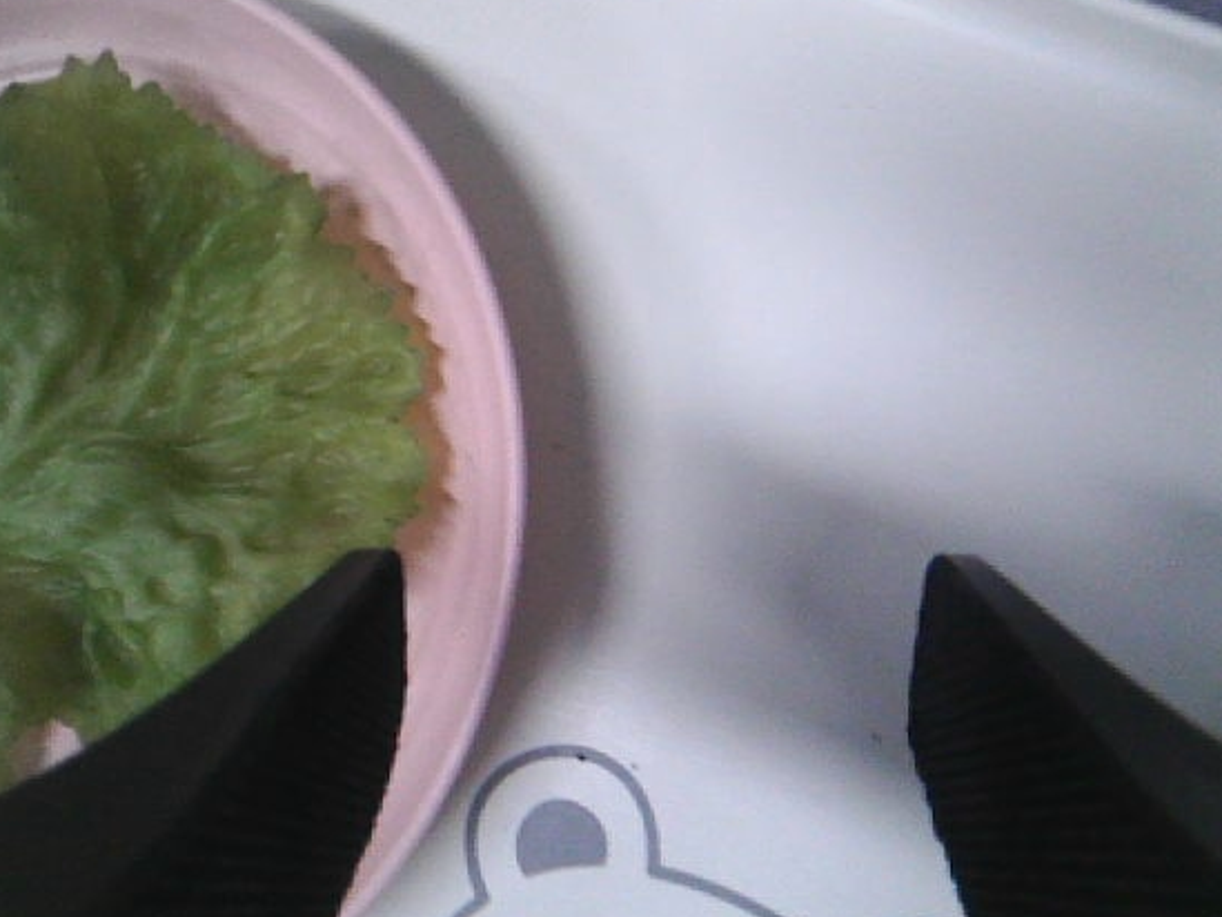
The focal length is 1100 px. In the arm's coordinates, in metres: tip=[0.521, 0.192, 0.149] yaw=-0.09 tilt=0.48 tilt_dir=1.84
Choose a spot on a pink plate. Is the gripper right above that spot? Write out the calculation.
Pink plate: at (185, 32)
Going straight down, the gripper lands at: (740, 557)
Offset right in the picture: about -0.114 m
Offset up in the picture: about 0.102 m
Picture right, in the arm's axes = (cos(yaw), sin(yaw)) = (cos(-0.09), sin(-0.09)) = (0.996, -0.090)
Picture up, in the arm's axes = (-sin(yaw), cos(yaw)) = (0.090, 0.996)
Move = offset right * picture right + offset up * picture up = -0.114 * (0.996, -0.090) + 0.102 * (0.090, 0.996) = (-0.104, 0.112) m
Goal = tip + move = (0.521, 0.192) + (-0.104, 0.112) = (0.417, 0.304) m
Distance to move = sqrt((-0.104)^2 + 0.112^2) = 0.153 m
Lined up (within 0.02 m)? 0.153 >= 0.02, so no
